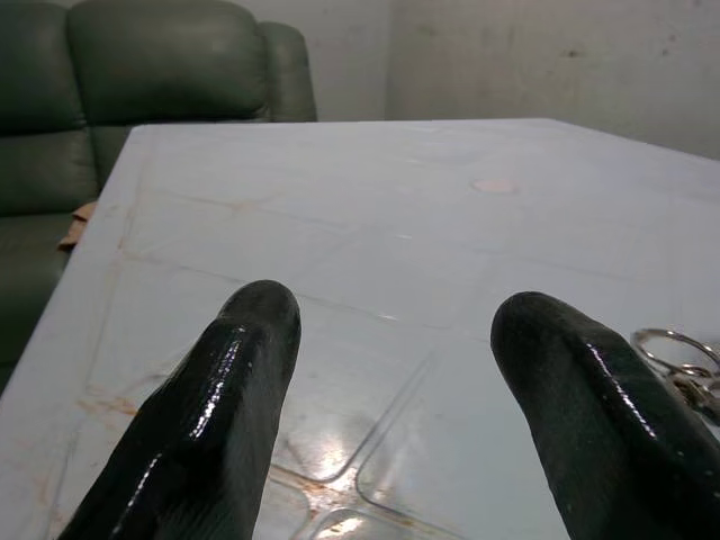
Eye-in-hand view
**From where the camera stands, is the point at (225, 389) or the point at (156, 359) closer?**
Looks like the point at (225, 389).

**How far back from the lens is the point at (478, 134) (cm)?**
That's 77.6 cm.

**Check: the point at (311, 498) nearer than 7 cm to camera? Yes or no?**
No

